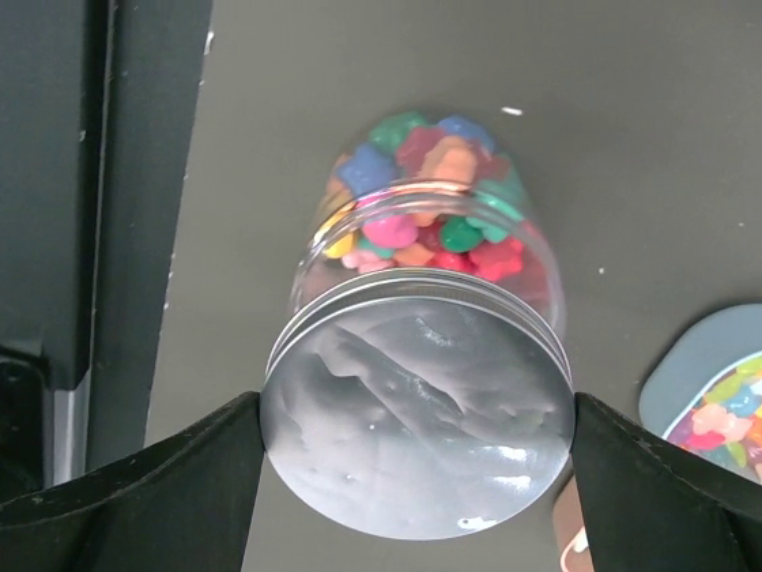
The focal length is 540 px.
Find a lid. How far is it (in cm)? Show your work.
Position in the image: (417, 395)
Edge pixels: (261, 404), (573, 404)
Span in the image = 573 - 261 = 312 px
True span ≈ 7.9 cm
Depth = focal length · true span / span in the image = 540 · 7.9 / 312 = 13.7 cm
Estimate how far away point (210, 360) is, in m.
0.286
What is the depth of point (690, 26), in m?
0.198
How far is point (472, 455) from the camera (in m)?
0.141
